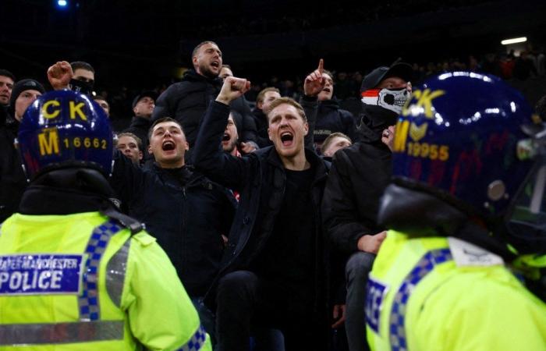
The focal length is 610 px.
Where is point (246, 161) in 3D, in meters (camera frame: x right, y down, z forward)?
(-0.18, -0.09, 4.11)

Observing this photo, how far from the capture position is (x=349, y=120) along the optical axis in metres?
6.70

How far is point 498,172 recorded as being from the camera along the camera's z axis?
1453mm

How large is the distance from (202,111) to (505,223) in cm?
482

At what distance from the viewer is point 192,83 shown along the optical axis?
6.21m

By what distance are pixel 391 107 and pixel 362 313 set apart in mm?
1270

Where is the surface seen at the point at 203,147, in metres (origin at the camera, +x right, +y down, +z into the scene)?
(-0.44, -0.18, 3.87)

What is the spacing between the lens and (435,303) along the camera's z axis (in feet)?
4.38

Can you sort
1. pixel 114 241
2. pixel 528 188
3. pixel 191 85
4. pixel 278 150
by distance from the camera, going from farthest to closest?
pixel 191 85, pixel 278 150, pixel 114 241, pixel 528 188

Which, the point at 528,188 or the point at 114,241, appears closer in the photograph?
the point at 528,188

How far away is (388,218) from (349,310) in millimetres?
1493

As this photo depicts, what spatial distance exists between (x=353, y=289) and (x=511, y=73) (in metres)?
13.0

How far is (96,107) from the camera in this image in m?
2.25

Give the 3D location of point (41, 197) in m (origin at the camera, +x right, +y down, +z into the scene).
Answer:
(-0.77, 0.07, 2.02)

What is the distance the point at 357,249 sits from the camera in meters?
3.16

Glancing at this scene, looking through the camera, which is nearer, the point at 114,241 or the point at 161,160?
the point at 114,241

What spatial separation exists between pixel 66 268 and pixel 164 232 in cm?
242

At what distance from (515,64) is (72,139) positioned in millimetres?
14176

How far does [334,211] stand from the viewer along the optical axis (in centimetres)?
338

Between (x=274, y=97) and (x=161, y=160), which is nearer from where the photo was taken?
(x=161, y=160)

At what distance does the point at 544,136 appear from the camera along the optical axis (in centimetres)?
148

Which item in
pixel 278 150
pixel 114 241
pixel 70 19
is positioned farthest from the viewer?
pixel 70 19

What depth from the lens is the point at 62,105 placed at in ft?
7.06
